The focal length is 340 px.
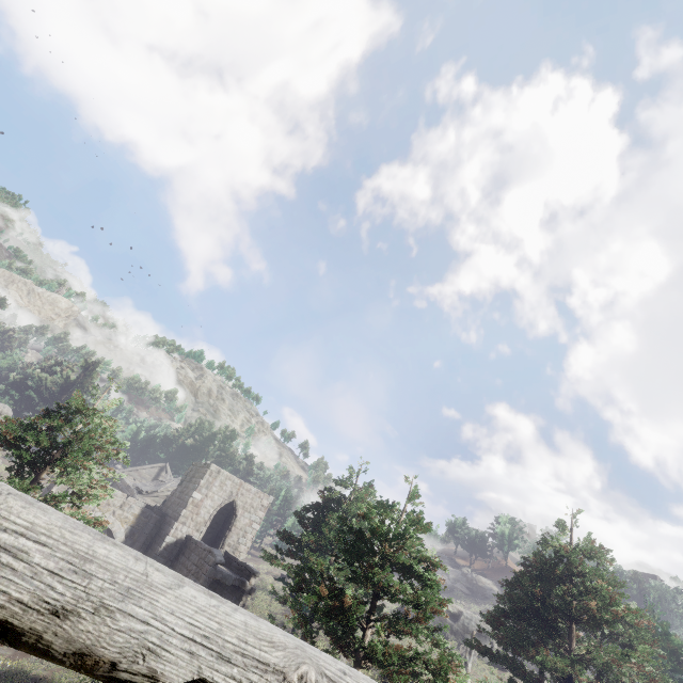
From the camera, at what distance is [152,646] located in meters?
1.50

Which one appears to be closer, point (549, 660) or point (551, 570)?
point (549, 660)

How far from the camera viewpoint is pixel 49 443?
41.1 ft

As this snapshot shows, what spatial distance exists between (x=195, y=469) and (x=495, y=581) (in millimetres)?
74614

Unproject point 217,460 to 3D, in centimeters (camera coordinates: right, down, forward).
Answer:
(-2132, 2041, 5856)

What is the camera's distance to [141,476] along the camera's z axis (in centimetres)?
4341

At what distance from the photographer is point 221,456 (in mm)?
59000

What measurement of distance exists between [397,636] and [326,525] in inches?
366

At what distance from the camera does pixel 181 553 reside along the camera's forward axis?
22156 millimetres

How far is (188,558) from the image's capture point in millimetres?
21109

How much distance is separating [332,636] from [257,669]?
11.9 m

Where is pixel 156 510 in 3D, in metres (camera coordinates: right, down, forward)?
(-13.42, 12.26, 24.75)

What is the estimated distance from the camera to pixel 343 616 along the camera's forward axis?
934 cm

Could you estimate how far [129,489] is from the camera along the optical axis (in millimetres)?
33094

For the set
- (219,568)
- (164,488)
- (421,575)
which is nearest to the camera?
(421,575)

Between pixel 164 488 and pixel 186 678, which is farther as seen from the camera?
pixel 164 488

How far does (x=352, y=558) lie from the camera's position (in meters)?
11.1

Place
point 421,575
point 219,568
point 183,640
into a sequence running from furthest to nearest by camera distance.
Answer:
point 219,568
point 421,575
point 183,640

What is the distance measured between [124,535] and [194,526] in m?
4.55

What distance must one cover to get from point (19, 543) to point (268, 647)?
1.29 metres

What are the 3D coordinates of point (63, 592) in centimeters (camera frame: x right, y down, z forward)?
(-113, 102, 139)

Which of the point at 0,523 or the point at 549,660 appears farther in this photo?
the point at 549,660

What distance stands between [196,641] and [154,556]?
26.4m
